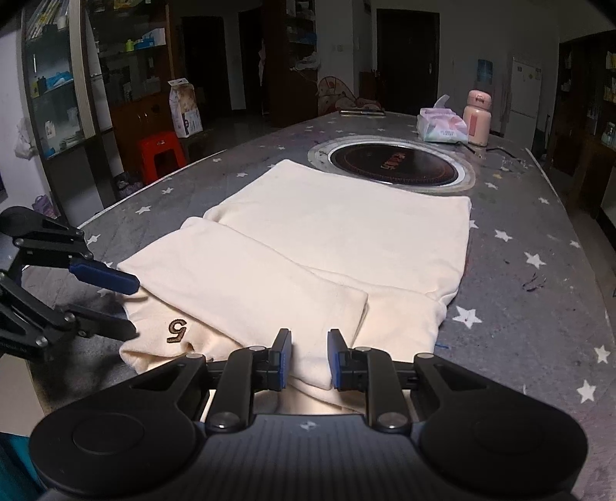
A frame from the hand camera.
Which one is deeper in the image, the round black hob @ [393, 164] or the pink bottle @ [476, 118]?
The pink bottle

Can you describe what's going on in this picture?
A pale folded cloth lies on a dark table in a room, with a black gripper in the foreground and a black robot arm reaching in from the left.

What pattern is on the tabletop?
Scattered white stars

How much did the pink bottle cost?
The photo can't tell us what the pink bottle cost.

